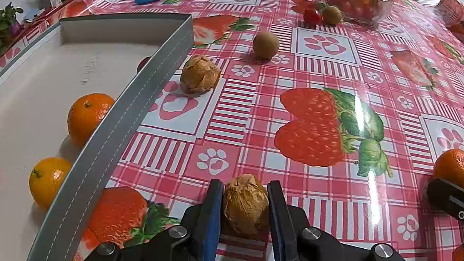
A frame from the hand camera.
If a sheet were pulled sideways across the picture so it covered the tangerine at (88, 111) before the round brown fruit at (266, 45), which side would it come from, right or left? left
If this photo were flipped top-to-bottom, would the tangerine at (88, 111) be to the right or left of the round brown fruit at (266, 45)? left
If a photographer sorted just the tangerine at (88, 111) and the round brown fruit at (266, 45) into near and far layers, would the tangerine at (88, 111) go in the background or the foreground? the foreground
